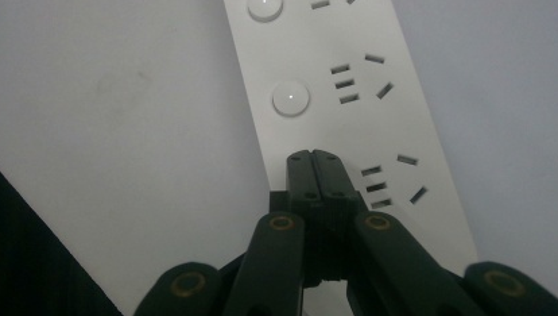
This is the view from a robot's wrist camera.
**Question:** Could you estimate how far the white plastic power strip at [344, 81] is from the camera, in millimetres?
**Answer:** It's 115 millimetres away.

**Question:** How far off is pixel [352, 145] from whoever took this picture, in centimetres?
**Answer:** About 11.2 centimetres from the camera.

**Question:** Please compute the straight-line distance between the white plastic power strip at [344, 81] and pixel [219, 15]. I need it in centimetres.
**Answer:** The distance is about 8.5 centimetres.

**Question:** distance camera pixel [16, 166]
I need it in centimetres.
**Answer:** I'd estimate 14.9 centimetres.

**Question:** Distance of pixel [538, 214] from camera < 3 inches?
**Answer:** No

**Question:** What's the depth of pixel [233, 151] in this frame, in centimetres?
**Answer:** It's about 14.7 centimetres away.

